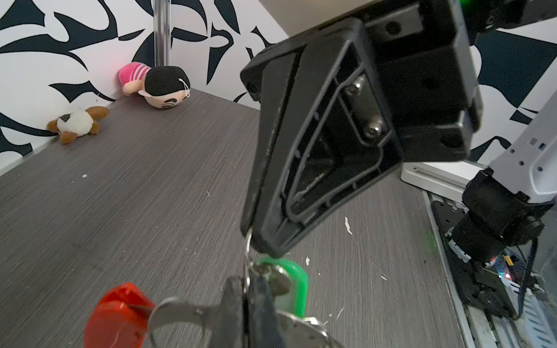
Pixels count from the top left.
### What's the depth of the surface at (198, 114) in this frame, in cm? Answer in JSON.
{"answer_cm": 66.2}

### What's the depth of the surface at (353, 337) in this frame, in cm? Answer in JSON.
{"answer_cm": 38.5}

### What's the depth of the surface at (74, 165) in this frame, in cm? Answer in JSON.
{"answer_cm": 45.1}

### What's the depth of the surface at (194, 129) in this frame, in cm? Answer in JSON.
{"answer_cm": 61.0}

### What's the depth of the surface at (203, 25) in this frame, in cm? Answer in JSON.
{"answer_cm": 70.8}

